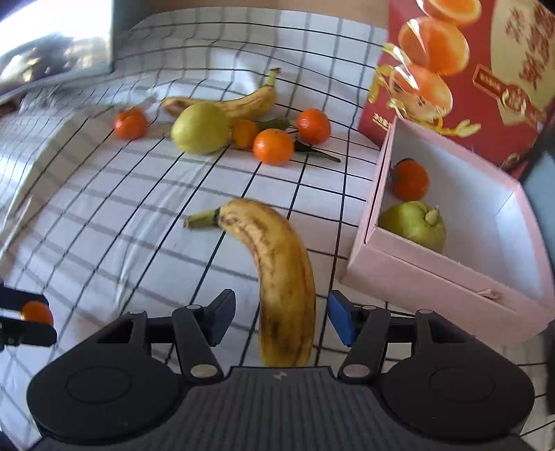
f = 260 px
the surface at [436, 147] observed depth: 0.254 m
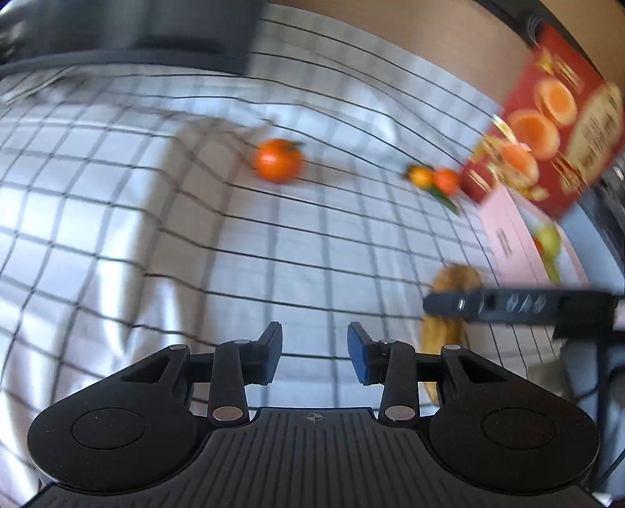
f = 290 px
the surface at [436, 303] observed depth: 0.201 m
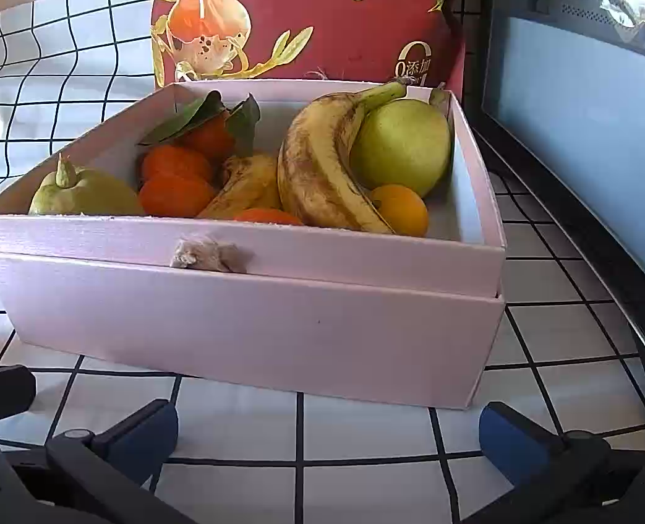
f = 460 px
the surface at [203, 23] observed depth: 0.293 m
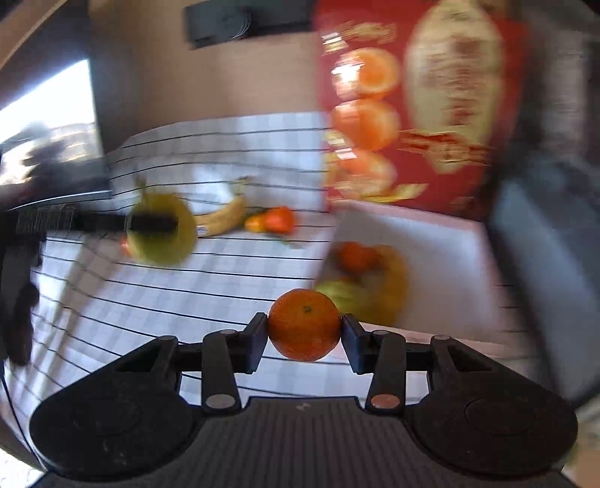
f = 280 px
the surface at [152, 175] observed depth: 0.469 m
